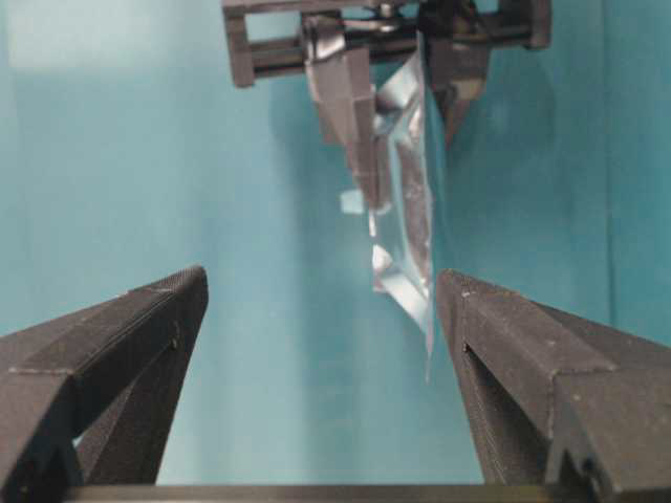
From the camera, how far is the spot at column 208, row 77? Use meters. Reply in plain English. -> Measured from the camera, the spot at column 208, row 77 is 0.390 m away.
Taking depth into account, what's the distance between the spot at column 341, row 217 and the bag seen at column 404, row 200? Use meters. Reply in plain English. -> The real-world distance between the spot at column 341, row 217 and the bag seen at column 404, row 200 is approximately 0.114 m.
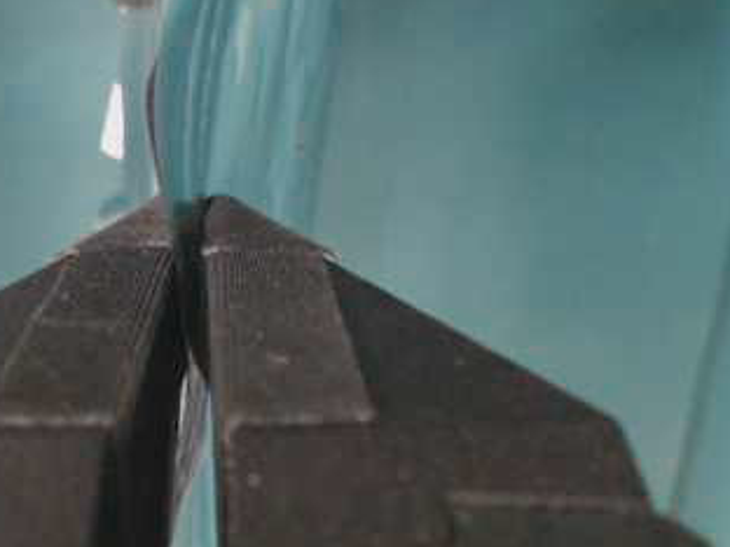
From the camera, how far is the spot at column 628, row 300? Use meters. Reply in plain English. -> Measured from the camera, the spot at column 628, row 300 is 0.379 m away.
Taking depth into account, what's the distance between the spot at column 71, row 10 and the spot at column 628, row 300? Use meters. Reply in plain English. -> The real-world distance between the spot at column 71, row 10 and the spot at column 628, row 300 is approximately 0.155 m.
